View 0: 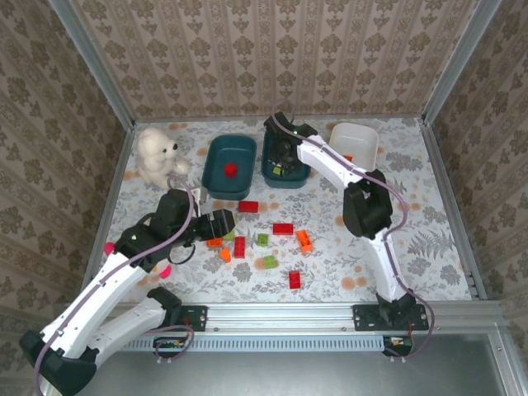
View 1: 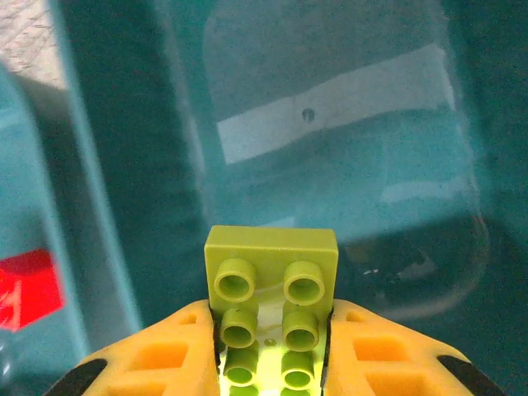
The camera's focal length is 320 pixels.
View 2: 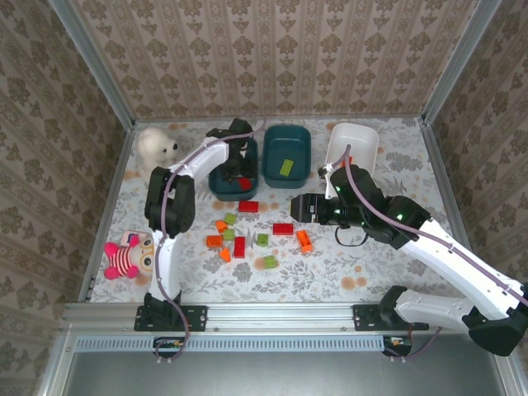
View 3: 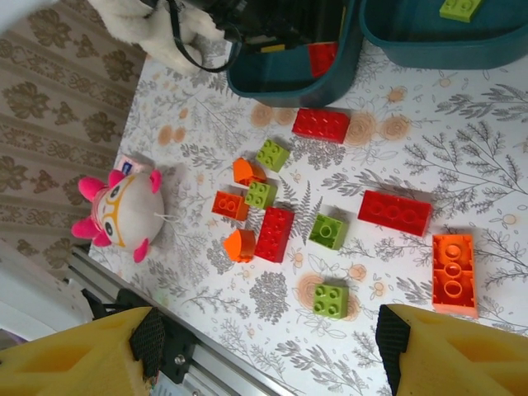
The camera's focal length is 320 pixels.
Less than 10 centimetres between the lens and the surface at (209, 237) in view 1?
yes
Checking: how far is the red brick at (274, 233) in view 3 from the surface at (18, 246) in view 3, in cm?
The distance is about 54.6 centimetres.
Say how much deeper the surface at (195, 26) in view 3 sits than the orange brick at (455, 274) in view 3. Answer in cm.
My estimate is 24.7 centimetres.
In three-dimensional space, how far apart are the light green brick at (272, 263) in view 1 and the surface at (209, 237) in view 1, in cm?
About 1.7 centimetres apart.
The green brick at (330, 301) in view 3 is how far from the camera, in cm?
Roughly 33.4 centimetres from the viewpoint.
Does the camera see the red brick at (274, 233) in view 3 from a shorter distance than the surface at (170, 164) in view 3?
yes
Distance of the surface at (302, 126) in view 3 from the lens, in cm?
Roughly 39.4 centimetres.
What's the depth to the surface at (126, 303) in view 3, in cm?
54.0 centimetres or so.
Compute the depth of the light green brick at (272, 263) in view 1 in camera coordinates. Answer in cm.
Close to 7.9 centimetres.
